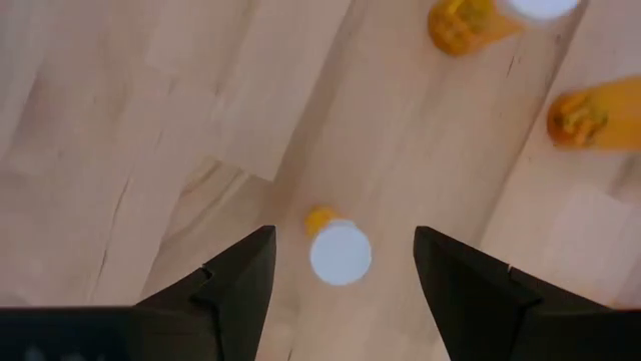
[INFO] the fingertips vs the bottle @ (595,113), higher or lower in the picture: lower
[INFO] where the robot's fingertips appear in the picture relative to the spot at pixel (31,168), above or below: below
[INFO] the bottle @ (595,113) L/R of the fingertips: right
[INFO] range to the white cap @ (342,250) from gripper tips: 2.9 centimetres
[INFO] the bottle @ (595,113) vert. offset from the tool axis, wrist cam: up by 2.9 centimetres
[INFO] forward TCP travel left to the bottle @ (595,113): 8.9 centimetres
